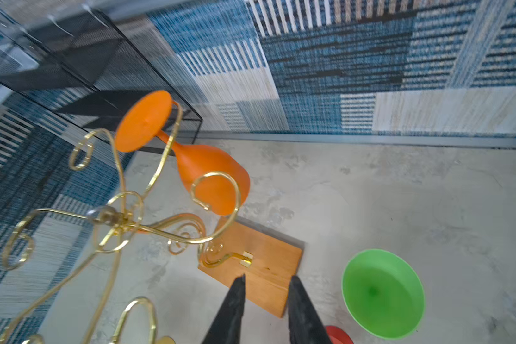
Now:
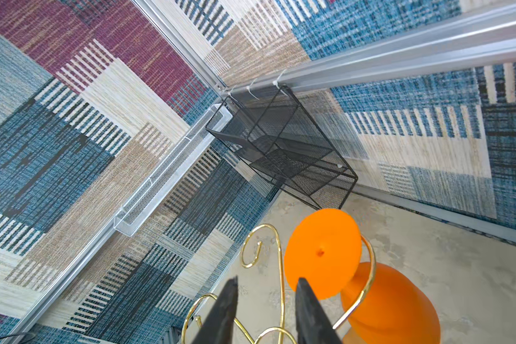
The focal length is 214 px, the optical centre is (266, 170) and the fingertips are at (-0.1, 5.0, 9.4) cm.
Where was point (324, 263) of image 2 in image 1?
[147, 129]
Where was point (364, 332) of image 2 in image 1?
[188, 186]
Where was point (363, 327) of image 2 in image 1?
[187, 183]
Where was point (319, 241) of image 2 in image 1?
[144, 117]
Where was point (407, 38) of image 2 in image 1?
out of view
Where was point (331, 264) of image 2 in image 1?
[151, 127]
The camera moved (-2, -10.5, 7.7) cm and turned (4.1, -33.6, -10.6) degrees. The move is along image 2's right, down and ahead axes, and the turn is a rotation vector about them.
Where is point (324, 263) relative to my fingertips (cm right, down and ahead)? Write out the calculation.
Same point in image 1: (147, 129)
Lens distortion: small
Without the rotation = (147, 129) rotated by (-4.1, 33.6, 10.6) degrees = (290, 141)
Disparity in y = 141 − 263 = -122 px
Pixels from centre = 141 − 170 = -29 px
Depth = (focal length × move down − pixels from centre × move ahead) / disparity = (214 × (-10.5) − (-29) × 7.7) / (-122) = (-2247 − (-223.3)) / (-122) = -2023.7 / (-122) = 16.6 cm
Right of the camera ≈ 4.5 cm
Down from the camera ≈ 6.8 cm
Offset = (right, down, depth) − fingertips = (4.5, 6.8, 16.6) − (-0.1, 5.0, 9.4) = (4.6, 1.8, 7.2) cm
Would the fingertips close on that exact spot? no
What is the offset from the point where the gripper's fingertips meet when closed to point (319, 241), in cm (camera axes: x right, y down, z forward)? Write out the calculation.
Same point in image 1: (144, 117)
Lens distortion: small, but non-square pixels can throw off triangulation
Estimated depth ≈ 18.7 cm
Right of the camera ≈ 4.6 cm
Down from the camera ≈ 5.8 cm
Offset = (right, down, depth) − fingertips = (4.6, 5.8, 18.7) − (-0.1, 5.0, 9.4) = (4.7, 0.8, 9.3) cm
Would the fingertips close on that exact spot? no
